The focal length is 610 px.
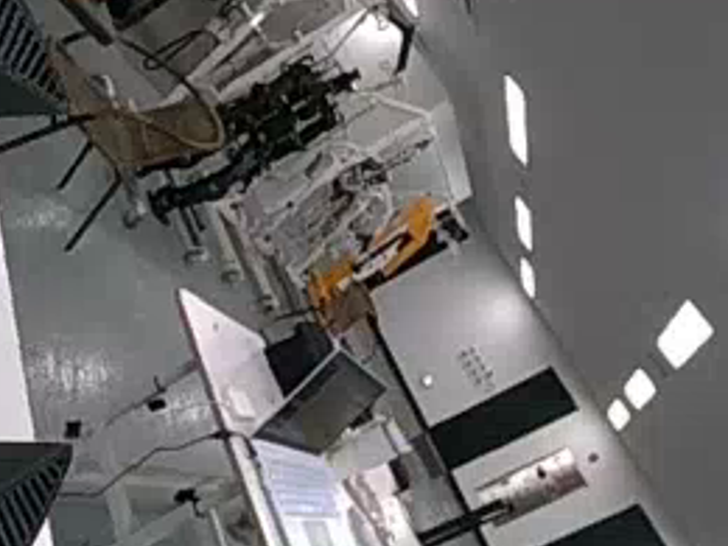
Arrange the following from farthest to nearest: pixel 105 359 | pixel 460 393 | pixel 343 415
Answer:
pixel 460 393 → pixel 105 359 → pixel 343 415

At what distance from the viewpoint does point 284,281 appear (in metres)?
5.448

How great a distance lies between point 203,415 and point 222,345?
1.553 meters

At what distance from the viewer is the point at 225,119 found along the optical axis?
3224mm

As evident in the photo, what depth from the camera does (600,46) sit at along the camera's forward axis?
3.761 m

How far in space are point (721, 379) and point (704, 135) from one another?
229.7 centimetres

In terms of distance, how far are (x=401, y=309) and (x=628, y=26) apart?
19.147 feet

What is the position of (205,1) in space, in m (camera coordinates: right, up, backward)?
(-1.293, 2.217, -4.822)

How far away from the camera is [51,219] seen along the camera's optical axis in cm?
226.9

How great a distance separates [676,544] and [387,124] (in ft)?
22.016

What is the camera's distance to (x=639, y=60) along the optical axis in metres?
3.441

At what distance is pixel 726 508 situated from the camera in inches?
249.45

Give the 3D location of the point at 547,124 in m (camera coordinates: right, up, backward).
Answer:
(1.497, 1.234, -5.262)

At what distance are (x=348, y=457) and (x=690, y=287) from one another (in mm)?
3747

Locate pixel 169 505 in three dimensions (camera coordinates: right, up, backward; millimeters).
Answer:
(-681, -813, -2050)

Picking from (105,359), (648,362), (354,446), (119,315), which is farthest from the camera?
(648,362)

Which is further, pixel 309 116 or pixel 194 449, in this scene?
pixel 309 116

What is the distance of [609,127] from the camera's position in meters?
4.246

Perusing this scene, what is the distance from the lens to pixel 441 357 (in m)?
8.762

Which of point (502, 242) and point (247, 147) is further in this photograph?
point (502, 242)

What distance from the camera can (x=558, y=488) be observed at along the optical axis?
28.445ft

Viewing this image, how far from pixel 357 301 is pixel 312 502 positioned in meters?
3.580

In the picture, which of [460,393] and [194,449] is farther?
[460,393]
